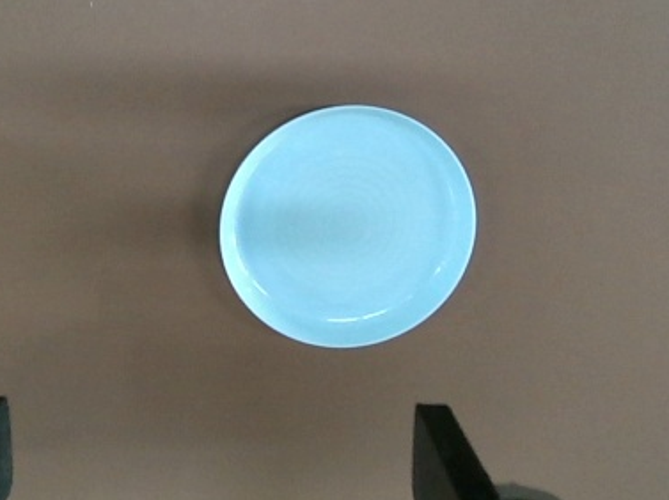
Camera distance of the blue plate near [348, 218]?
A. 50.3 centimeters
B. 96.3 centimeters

A

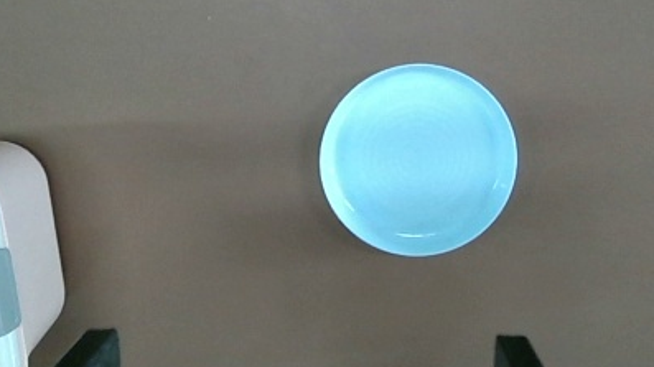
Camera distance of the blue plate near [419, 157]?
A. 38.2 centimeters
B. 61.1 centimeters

B

